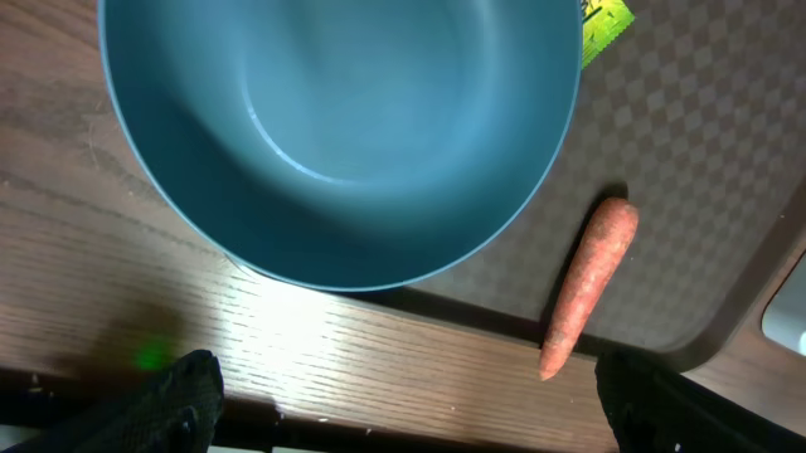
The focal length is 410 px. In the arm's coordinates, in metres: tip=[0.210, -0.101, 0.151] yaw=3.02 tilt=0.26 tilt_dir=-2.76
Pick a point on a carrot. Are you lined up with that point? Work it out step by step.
Carrot: pixel (611, 228)
Spot straight below the gripper: (346, 203)
Offset right in the picture ≈ 0.167 m
Offset up in the picture ≈ -0.022 m
Picture right, in the arm's axes = (cos(yaw), sin(yaw)) = (cos(3.02), sin(3.02)) = (-0.993, 0.121)
Picture up, in the arm's axes = (-sin(yaw), cos(yaw)) = (-0.121, -0.993)
Move = offset right × picture right + offset up × picture up = 0.167 × (-0.993, 0.121) + (-0.022) × (-0.121, -0.993) = (-0.163, 0.042) m
Goal = tip + move = (0.210, -0.101) + (-0.163, 0.042) = (0.047, -0.059) m
Distance to move = √((-0.163)² + 0.042²) = 0.168 m
Lined up (within 0.02 m)? 0.168 ≥ 0.02, so no
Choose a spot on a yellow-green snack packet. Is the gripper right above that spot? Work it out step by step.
Yellow-green snack packet: pixel (611, 20)
Spot straight below the gripper: (346, 203)
Offset right in the picture ≈ 0.152 m
Offset up in the picture ≈ 0.099 m
Picture right, in the arm's axes = (cos(yaw), sin(yaw)) = (cos(3.02), sin(3.02)) = (-0.993, 0.121)
Picture up, in the arm's axes = (-sin(yaw), cos(yaw)) = (-0.121, -0.993)
Move = offset right × picture right + offset up × picture up = 0.152 × (-0.993, 0.121) + 0.099 × (-0.121, -0.993) = (-0.163, -0.080) m
Goal = tip + move = (0.210, -0.101) + (-0.163, -0.080) = (0.047, -0.181) m
Distance to move = √((-0.163)² + (-0.080)²) = 0.182 m
Lined up (within 0.02 m)? 0.182 ≥ 0.02, so no
